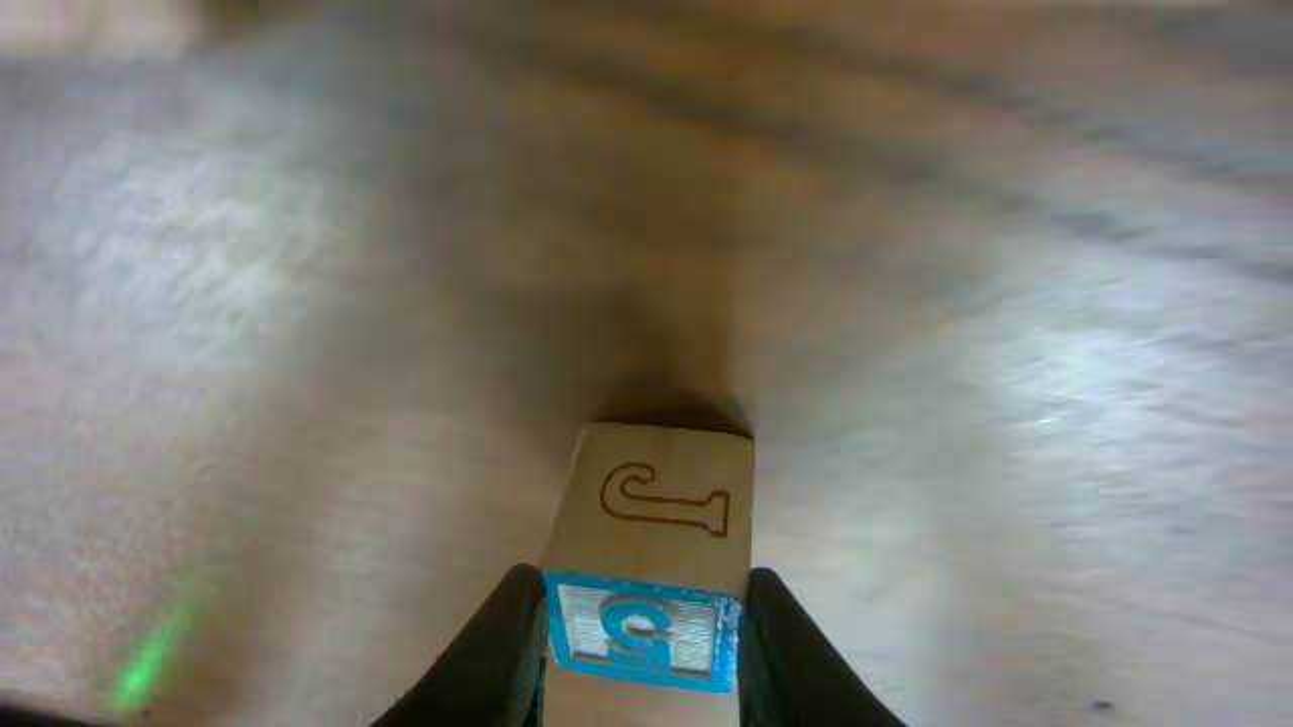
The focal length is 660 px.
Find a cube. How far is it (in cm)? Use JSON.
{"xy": [643, 564], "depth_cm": 9.1}
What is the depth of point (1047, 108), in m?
0.071
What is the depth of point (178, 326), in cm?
11.4
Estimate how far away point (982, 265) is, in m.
0.084
